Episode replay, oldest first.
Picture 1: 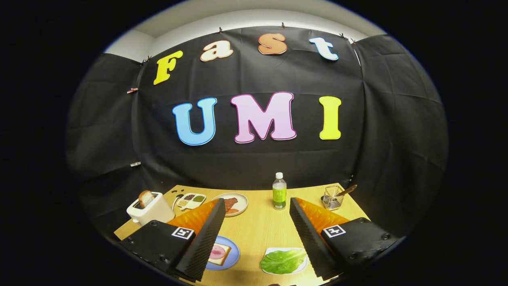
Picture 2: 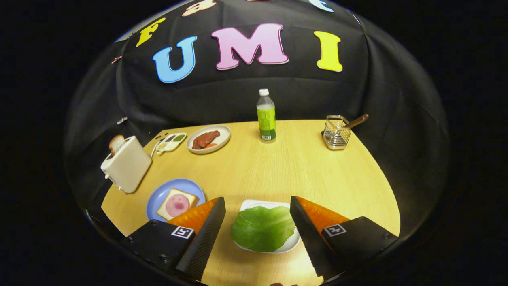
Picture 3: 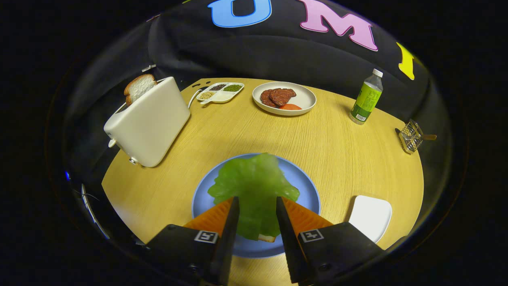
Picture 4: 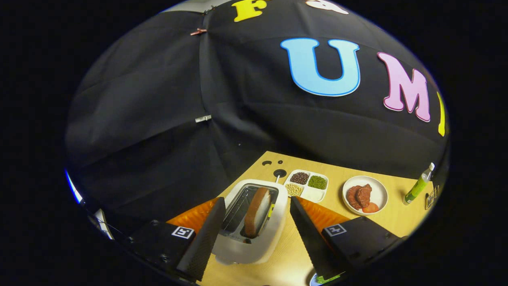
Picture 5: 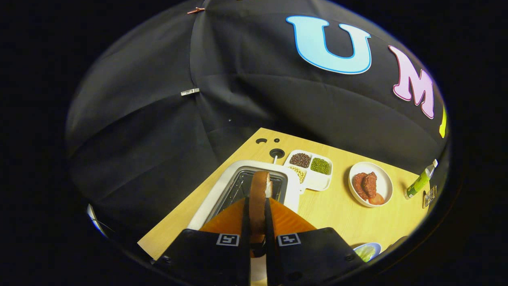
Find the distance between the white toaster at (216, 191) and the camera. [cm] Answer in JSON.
{"result_cm": 17.2}

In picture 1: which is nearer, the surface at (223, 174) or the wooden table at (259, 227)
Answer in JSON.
{"result": "wooden table at (259, 227)"}

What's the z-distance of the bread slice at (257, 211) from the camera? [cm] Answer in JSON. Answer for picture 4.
{"result_cm": 16.0}

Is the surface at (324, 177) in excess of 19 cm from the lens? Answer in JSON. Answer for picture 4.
{"result": true}

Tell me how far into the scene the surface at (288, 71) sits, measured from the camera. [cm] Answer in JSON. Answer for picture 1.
{"result_cm": 67.4}

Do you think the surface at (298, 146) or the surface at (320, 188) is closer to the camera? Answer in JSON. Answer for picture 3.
{"result": "surface at (320, 188)"}

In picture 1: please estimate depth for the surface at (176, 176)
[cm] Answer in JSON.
{"result_cm": 87.9}

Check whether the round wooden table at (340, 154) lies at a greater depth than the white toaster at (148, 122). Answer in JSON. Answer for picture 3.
{"result": true}

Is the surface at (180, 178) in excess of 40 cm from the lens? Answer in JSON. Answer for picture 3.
{"result": false}

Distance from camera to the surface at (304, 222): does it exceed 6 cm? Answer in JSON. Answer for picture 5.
{"result": true}

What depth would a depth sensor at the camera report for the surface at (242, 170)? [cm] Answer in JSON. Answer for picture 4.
{"result_cm": 93.9}

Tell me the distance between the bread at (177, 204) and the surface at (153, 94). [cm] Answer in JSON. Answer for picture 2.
{"result_cm": 84.7}

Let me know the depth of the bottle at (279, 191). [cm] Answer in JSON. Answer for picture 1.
{"result_cm": 51.4}

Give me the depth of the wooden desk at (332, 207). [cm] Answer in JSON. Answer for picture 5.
{"result_cm": 26.6}

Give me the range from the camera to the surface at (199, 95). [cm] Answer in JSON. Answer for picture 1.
{"result_cm": 74.3}

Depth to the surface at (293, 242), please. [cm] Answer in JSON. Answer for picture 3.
{"result_cm": 6.1}

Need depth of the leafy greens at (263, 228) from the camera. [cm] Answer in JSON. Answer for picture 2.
{"result_cm": 19.1}

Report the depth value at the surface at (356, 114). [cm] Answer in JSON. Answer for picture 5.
{"result_cm": 39.7}

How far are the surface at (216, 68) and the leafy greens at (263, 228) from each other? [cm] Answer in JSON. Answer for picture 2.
{"result_cm": 74.7}

